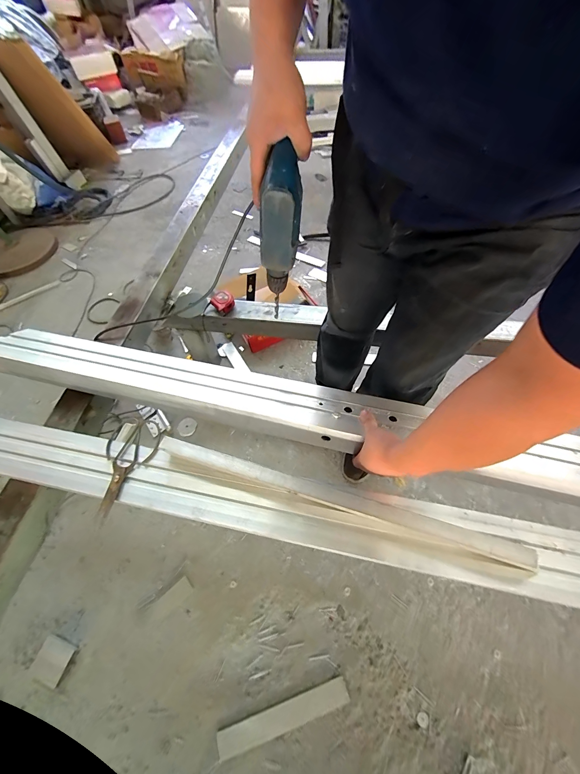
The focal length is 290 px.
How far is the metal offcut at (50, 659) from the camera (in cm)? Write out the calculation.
Edge pixels: (63, 639), (40, 683)
Physical span ~ 13.3 cm
Span in the image = sqrt((63 - 40)**2 + (683 - 639)**2) = 50 px
Distance from the camera = focal length * physical span / span in the image = 290 * 13.3 / 50 = 77.1 cm
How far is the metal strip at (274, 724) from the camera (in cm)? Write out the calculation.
Edge pixels: (217, 749), (347, 689)
Physical span ~ 35.4 cm
Span in the image = sqrt((347 - 217)**2 + (749 - 689)**2) = 143 px
Distance from the camera = focal length * physical span / span in the image = 290 * 35.4 / 143 = 71.8 cm
